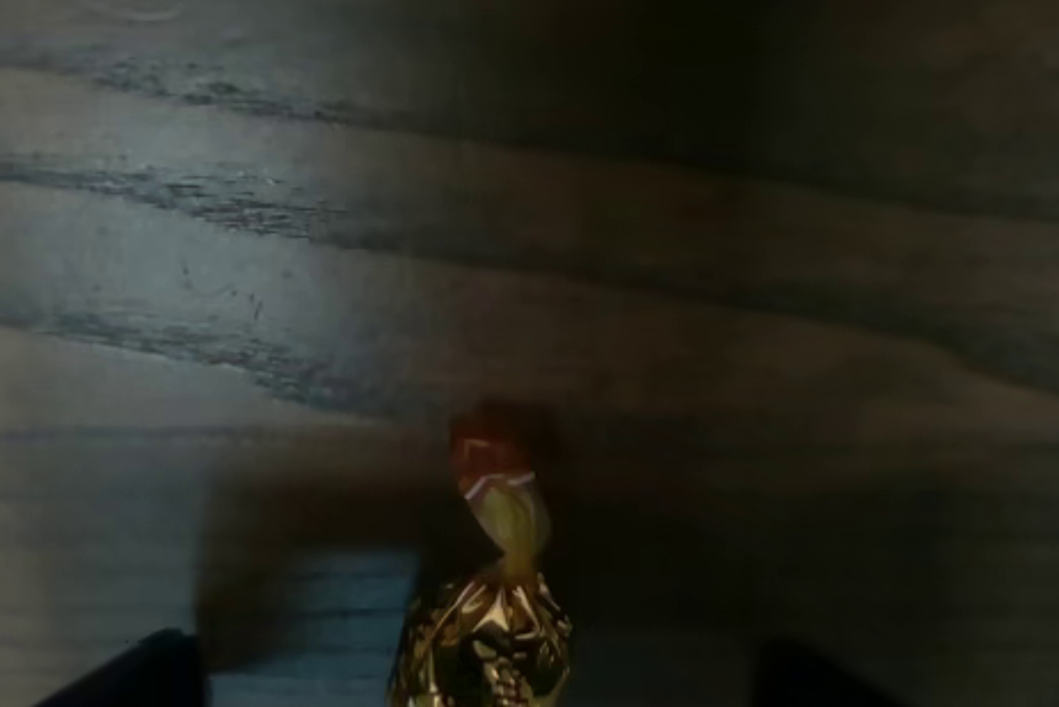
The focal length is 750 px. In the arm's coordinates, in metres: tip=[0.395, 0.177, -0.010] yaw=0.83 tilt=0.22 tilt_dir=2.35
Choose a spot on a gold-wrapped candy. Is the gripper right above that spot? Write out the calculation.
Gold-wrapped candy: pixel (483, 648)
Spot straight below the gripper: (491, 632)
Gap right in the picture ≈ -0.002 m
Gap up in the picture ≈ 0.005 m (measured parallel to the ground, though from here the point appears below the landing spot)
Picture right, in the arm's axes = (cos(yaw), sin(yaw)) = (cos(0.83), sin(0.83)) = (0.675, 0.738)
Picture up, in the arm's axes = (-sin(yaw), cos(yaw)) = (-0.738, 0.675)
Move = gap right × picture right + gap up × picture up = -0.002 × (0.675, 0.738) + 0.005 × (-0.738, 0.675) = (-0.005, 0.002) m
Target = tip + move = (0.395, 0.177) + (-0.005, 0.002) = (0.390, 0.179) m
Distance to move = √((-0.005)² + 0.002²) = 0.005 m
Lined up (within 0.02 m)? 0.005 < 0.02, so yes
